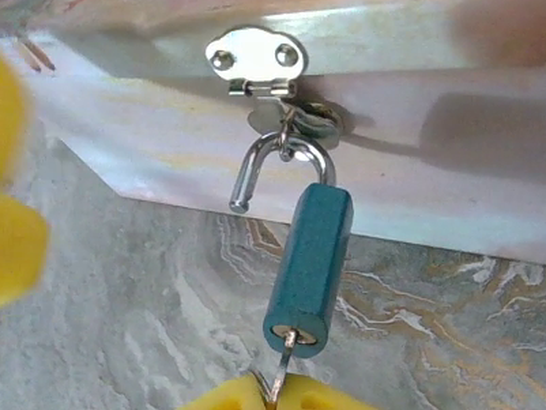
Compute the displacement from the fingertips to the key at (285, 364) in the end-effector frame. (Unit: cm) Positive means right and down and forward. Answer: [0.2, -1.1, -0.2]
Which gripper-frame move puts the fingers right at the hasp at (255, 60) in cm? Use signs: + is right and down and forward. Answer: [-0.3, -5.4, 3.1]
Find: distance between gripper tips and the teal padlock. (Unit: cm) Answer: 2.7
